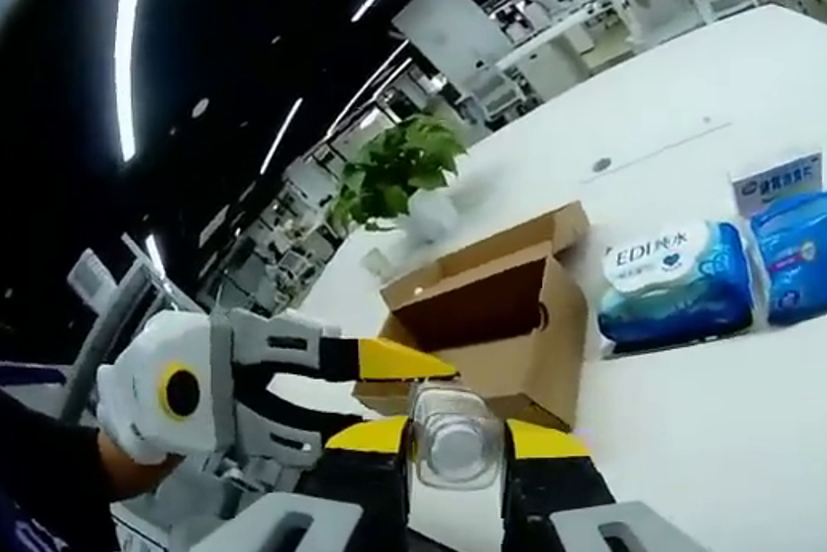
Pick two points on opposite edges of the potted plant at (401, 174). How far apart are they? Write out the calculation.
Actual size ≈ 23.7 cm
Opposite edges: (346, 166), (446, 181)
Size in the image = √((446 - 346)² + (181 - 166)²) = 101 px
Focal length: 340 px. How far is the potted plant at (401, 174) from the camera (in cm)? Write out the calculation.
Distance from the camera = focal length · actual size / size in the image = 340 · 23.7 / 101 = 79.8 cm
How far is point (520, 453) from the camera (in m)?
0.081
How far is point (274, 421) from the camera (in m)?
0.151
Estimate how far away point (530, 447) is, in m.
0.085
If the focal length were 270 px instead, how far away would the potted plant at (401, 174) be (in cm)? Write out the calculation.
Distance from the camera = focal length · actual size / size in the image = 270 · 23.7 / 101 = 63.4 cm
